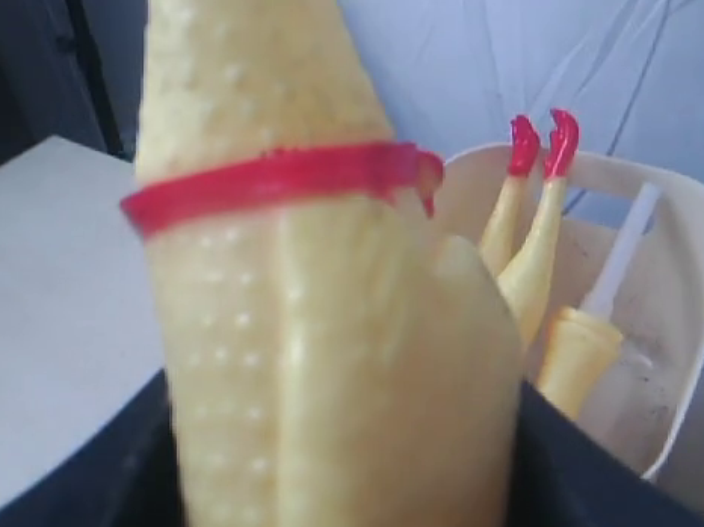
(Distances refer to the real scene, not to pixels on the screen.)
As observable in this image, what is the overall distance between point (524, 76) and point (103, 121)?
58.4 centimetres

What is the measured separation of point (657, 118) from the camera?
59.1cm

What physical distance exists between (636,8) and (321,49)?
0.529 meters

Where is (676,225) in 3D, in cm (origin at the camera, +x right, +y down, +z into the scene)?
(19.4, -2.3, 45.3)

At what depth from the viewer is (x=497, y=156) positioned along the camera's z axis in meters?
0.505

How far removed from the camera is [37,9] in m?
1.491

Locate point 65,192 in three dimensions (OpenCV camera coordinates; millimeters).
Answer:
(-310, -77, 800)

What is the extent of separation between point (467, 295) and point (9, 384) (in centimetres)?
58.4

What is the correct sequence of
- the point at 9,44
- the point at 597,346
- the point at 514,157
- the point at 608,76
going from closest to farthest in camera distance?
the point at 597,346, the point at 514,157, the point at 608,76, the point at 9,44

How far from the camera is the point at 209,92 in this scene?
8.1 centimetres

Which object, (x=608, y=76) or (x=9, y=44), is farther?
(x=9, y=44)

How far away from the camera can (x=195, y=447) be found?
86 millimetres

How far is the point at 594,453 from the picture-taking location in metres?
0.090

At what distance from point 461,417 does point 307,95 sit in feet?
0.132

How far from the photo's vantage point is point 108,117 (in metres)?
0.978

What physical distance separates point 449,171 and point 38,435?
0.352 meters

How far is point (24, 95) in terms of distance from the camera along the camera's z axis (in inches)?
68.14

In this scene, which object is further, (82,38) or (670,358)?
(82,38)

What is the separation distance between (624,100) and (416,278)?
573 mm

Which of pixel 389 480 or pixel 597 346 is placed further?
pixel 597 346

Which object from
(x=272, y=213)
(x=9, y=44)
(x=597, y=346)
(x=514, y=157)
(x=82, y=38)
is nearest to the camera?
(x=272, y=213)

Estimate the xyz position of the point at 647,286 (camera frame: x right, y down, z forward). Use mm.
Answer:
(194, 14, 500)

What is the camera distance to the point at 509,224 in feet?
1.549
